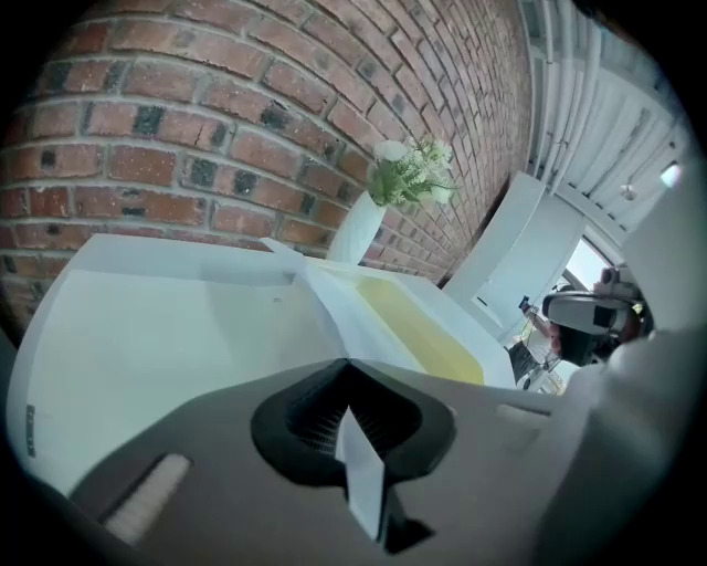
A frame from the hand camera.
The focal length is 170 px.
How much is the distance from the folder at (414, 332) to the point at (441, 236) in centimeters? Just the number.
69.8
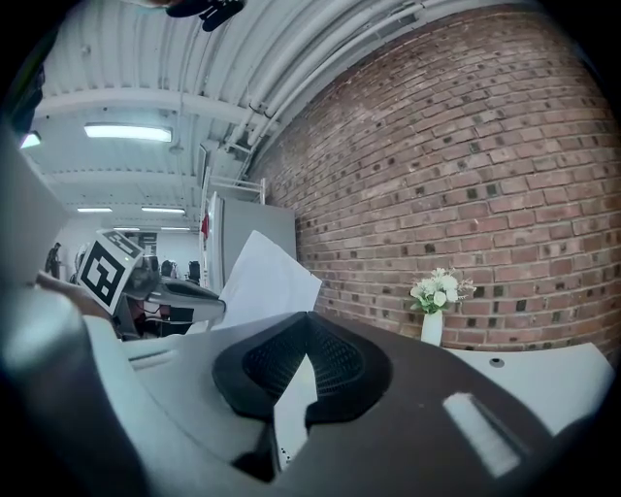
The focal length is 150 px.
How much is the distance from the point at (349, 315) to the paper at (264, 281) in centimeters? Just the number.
70.1
